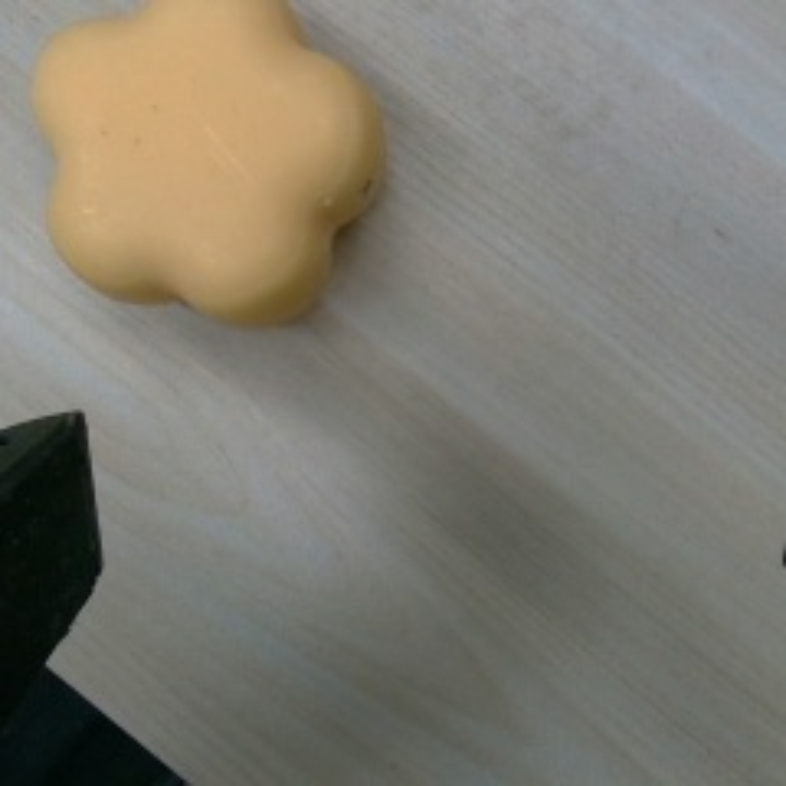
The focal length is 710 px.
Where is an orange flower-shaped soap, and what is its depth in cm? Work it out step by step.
Position in the image: (214, 129)
Edge pixels: (60, 162), (381, 162)
Apparent size = 381 − 60 = 321 px
Physical size ≈ 5.6 cm
Depth = focal length × physical size ÷ apparent size = 710 × 5.6 ÷ 321 = 12.4 cm
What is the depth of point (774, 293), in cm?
14.6
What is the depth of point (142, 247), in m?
0.124
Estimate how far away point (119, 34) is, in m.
0.124
